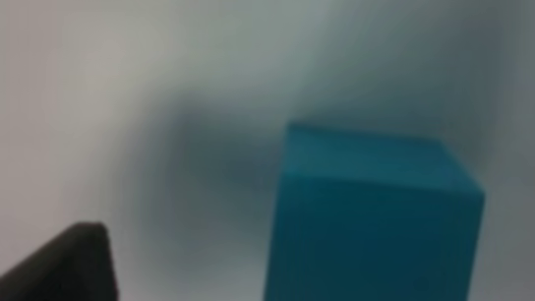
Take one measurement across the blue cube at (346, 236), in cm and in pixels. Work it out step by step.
Physical size ≈ 3.6 cm
Opposite edges: (272, 227), (474, 253)
Size in the image = sqrt((474 - 272)^2 + (253 - 227)^2) = 204 px
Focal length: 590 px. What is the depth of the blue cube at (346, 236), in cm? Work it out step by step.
Distance from the camera = focal length * physical size / size in the image = 590 * 3.6 / 204 = 10.4 cm
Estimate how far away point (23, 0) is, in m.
0.140
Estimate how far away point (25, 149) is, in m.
0.144
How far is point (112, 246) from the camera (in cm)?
14.7
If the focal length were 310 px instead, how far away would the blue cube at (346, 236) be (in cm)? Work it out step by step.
Distance from the camera = focal length * physical size / size in the image = 310 * 3.6 / 204 = 5.5 cm
